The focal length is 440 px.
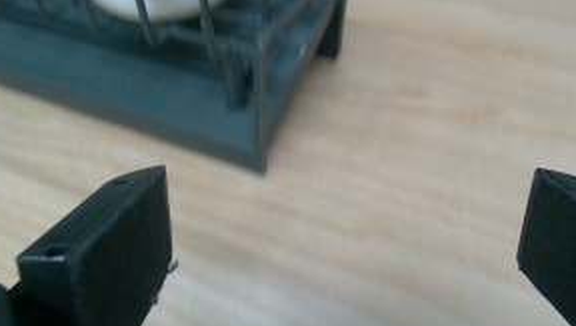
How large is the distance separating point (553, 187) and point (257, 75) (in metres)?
0.100

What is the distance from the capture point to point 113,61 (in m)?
0.205

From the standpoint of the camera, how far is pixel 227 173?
0.605ft

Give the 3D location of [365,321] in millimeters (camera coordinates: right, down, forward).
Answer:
(25, 52, 140)

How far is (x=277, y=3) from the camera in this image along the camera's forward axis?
0.667ft

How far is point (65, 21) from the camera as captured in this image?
21.7 cm

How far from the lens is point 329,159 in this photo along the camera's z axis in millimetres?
189

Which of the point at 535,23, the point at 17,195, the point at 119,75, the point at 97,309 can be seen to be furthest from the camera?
the point at 535,23

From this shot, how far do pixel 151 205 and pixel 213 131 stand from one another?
0.322 feet

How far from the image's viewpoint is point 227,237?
16.3 centimetres

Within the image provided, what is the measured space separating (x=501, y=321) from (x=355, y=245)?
2.13 inches

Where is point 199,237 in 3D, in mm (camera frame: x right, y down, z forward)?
(-33, 28, 162)

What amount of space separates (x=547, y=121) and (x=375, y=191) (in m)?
0.099

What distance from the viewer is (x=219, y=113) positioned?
0.183m

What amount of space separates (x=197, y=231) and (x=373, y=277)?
2.63 inches

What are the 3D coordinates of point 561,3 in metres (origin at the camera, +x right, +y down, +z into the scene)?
(0.184, -0.108, 0.287)

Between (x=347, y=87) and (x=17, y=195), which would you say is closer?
(x=17, y=195)

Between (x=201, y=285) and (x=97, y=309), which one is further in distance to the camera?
(x=201, y=285)

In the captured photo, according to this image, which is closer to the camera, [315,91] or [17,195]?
[17,195]

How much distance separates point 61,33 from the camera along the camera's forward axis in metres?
0.219

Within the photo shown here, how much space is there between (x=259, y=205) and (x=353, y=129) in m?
0.060

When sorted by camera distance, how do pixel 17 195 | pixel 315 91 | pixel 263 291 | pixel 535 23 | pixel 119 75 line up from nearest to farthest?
pixel 263 291
pixel 17 195
pixel 119 75
pixel 315 91
pixel 535 23

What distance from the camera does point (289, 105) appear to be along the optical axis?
19.4 centimetres
